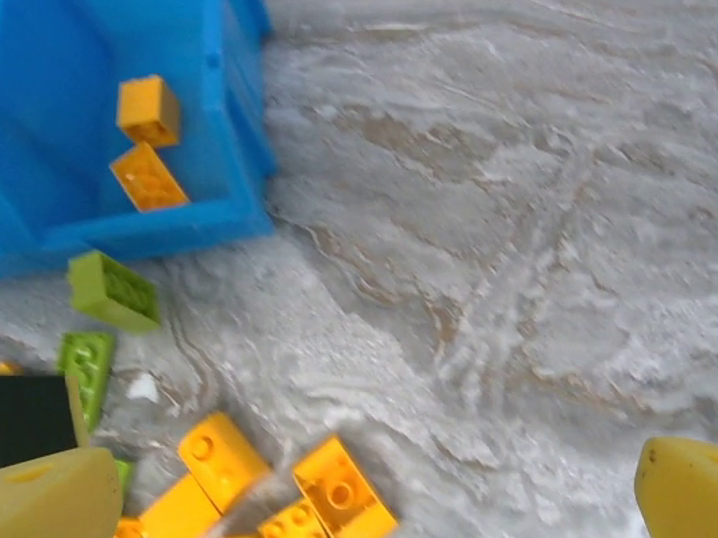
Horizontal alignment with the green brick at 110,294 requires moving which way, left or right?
Left, as far as I can tell.
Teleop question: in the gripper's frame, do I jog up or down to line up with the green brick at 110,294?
Move the gripper down.
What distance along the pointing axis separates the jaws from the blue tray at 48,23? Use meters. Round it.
0.33 m more.
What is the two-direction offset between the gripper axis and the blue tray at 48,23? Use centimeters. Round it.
Move 23 cm left and 7 cm up.
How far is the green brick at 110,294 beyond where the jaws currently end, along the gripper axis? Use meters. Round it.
0.20 m from the fingertips.
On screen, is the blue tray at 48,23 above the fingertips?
Yes.
